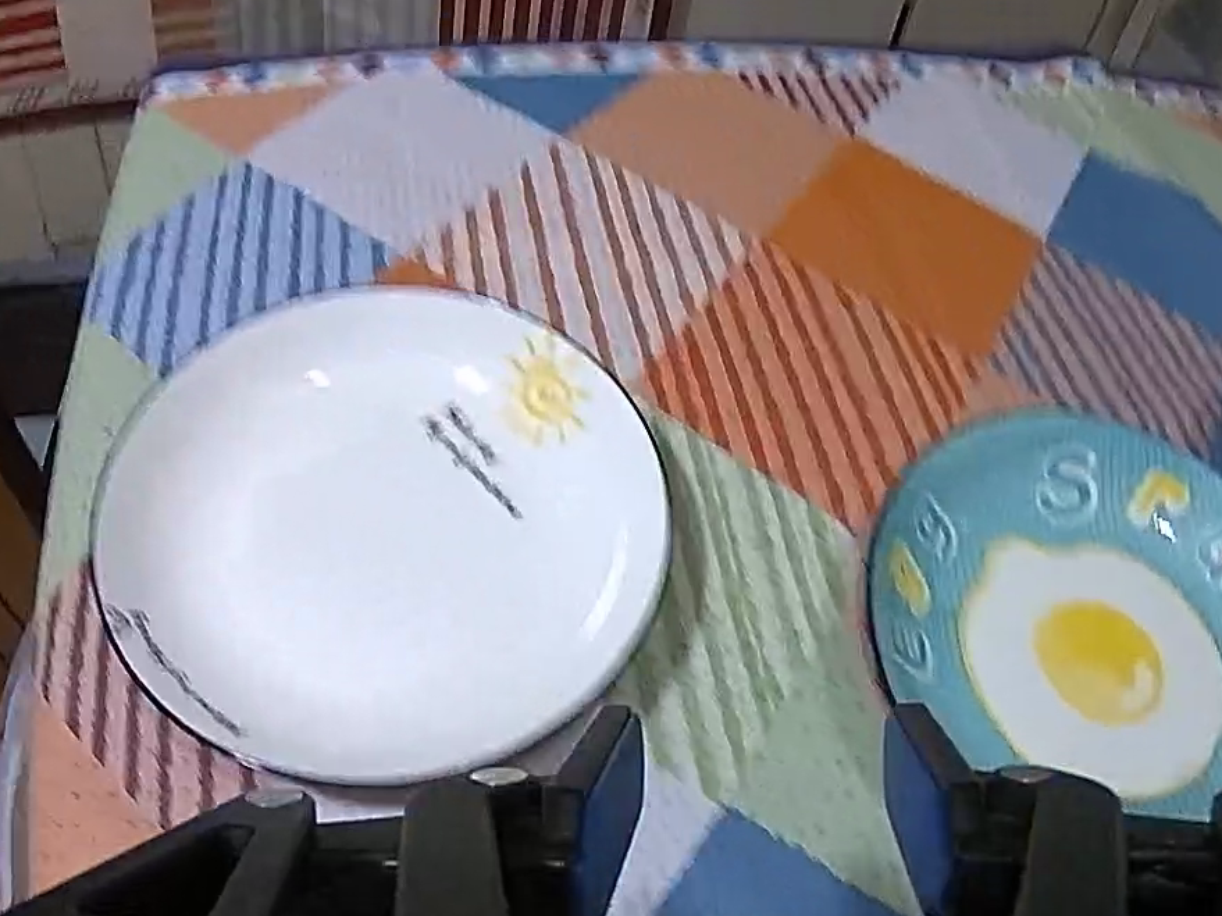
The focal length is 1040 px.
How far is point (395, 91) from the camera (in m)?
0.523
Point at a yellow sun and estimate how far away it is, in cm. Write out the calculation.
Pixel: (542, 409)
Opposite edges: (545, 440), (548, 338)
Span in pixels = sqrt((548 - 545)^2 + (440 - 338)^2) = 102 px
Actual span: about 3.9 cm
Depth = focal length * actual span / span in pixels = 1040 * 3.9 / 102 = 39.8 cm
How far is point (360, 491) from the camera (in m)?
0.364
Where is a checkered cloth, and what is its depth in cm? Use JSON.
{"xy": [820, 259], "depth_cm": 49.9}
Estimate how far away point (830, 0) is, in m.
1.357
